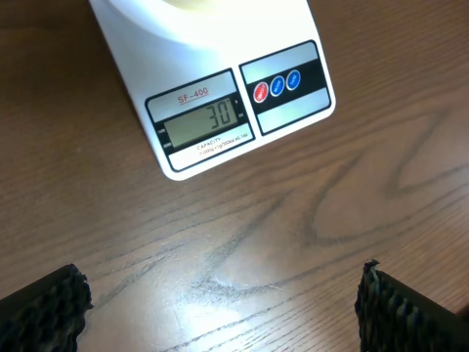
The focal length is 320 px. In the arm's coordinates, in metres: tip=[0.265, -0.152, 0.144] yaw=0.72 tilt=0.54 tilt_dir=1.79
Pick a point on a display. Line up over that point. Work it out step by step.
Display: at (210, 118)
Spot straight below the gripper: (168, 222)
Gap right in the picture ≈ 0.026 m
Gap up in the picture ≈ 0.077 m
Picture right, in the arm's axes = (cos(yaw), sin(yaw)) = (cos(0.72), sin(0.72)) = (0.752, 0.659)
Picture up, in the arm's axes = (-sin(yaw), cos(yaw)) = (-0.659, 0.752)
Move = gap right * picture right + gap up * picture up = 0.026 * (0.752, 0.659) + 0.077 * (-0.659, 0.752) = (-0.031, 0.075) m
Target = tip + move = (0.265, -0.152) + (-0.031, 0.075) = (0.234, -0.077) m
Distance to move = sqrt((-0.031)^2 + 0.075^2) = 0.081 m
Lined up already (within 0.02 m)? 0.081 >= 0.02, so no
